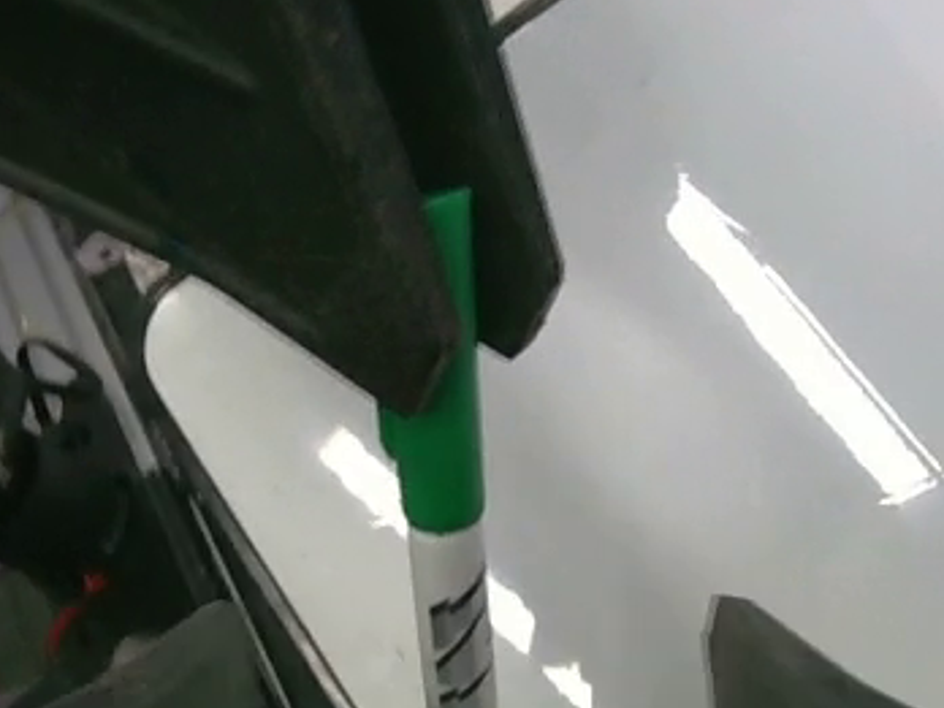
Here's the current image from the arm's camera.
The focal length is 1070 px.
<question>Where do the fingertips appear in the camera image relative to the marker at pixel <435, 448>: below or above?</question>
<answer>In the camera image, the fingertips are below the marker at pixel <435, 448>.</answer>
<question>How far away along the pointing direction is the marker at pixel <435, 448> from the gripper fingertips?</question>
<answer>Around 5 millimeters to go.</answer>
